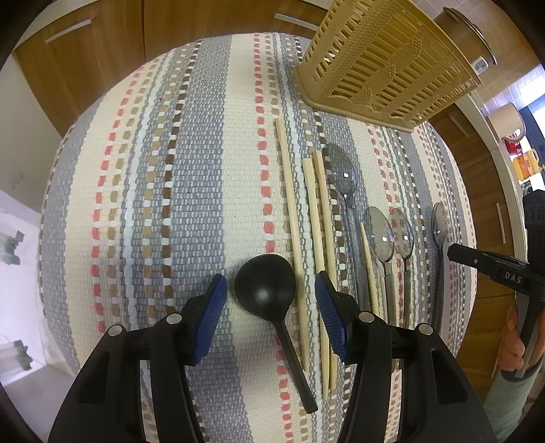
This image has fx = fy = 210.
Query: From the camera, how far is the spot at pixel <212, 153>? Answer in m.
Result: I'd estimate 0.144 m.
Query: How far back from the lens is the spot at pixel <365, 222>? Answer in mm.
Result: The camera is 171 mm from the spot at pixel <365, 222>.
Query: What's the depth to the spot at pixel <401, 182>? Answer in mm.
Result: Depth: 199 mm.
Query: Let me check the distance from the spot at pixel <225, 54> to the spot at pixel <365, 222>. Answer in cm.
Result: About 22.9 cm, straight-line.
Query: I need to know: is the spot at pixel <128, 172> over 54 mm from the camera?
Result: Yes.
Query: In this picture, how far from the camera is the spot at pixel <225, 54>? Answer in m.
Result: It's about 0.170 m away.
